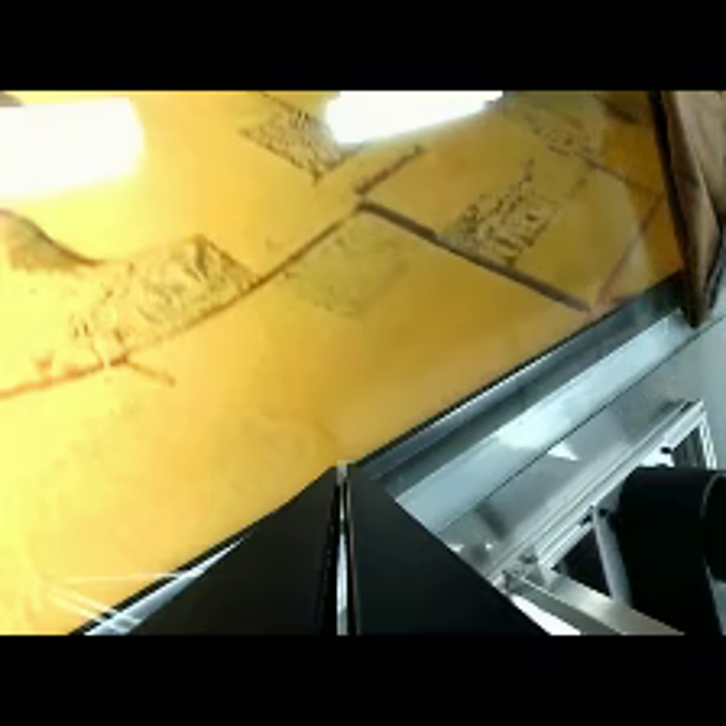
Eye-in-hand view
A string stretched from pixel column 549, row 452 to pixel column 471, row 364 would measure 11.9 cm.
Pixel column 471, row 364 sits 56.6 cm from the camera.
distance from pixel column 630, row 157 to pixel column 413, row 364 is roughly 36.3 cm
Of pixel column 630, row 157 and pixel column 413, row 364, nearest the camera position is pixel column 413, row 364.
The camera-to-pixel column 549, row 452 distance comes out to 62.8 cm.
